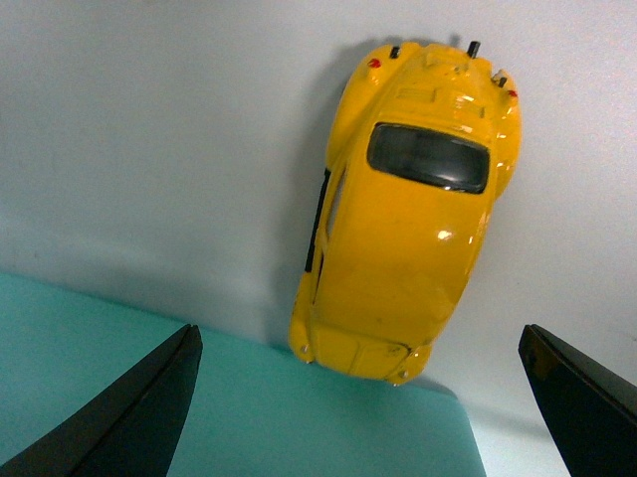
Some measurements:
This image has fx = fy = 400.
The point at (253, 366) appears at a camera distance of 14.3 centimeters.
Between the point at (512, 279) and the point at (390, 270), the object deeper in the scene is the point at (512, 279).
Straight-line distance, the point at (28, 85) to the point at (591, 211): 17.8 centimeters.
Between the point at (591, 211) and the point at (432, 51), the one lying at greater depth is the point at (591, 211).
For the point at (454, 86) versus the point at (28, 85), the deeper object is the point at (28, 85).
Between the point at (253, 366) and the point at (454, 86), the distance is 11.1 centimeters.
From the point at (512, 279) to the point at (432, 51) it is 7.8 centimeters.
